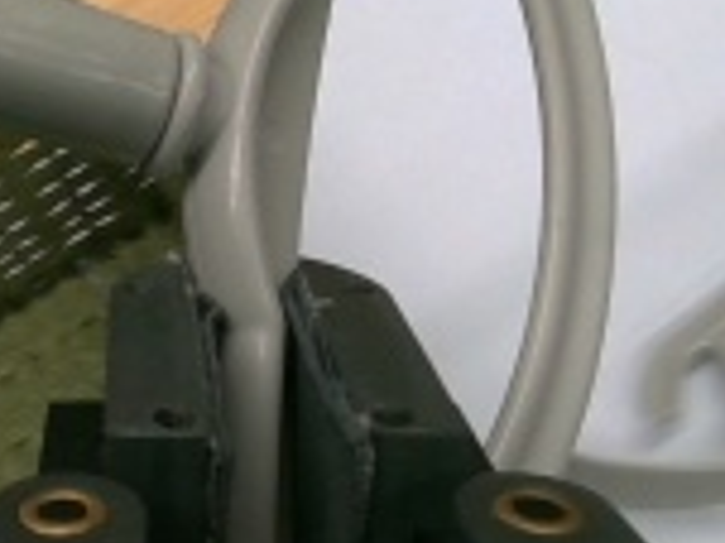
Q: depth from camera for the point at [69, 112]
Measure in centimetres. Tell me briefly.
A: Approximately 8.2 centimeters.
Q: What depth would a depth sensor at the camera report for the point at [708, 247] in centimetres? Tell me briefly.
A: Roughly 37.9 centimeters from the viewpoint.
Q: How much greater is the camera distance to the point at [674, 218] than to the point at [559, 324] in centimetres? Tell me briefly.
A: My estimate is 28.1 centimeters.
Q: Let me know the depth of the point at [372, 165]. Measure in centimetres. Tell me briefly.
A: 40.9 centimeters.
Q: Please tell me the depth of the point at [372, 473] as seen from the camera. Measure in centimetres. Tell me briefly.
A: The point at [372, 473] sits about 7.8 centimeters away.
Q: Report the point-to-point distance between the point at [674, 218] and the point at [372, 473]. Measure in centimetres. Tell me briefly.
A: roughly 32.6 centimeters
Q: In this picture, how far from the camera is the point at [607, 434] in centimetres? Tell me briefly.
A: Around 34.9 centimeters.
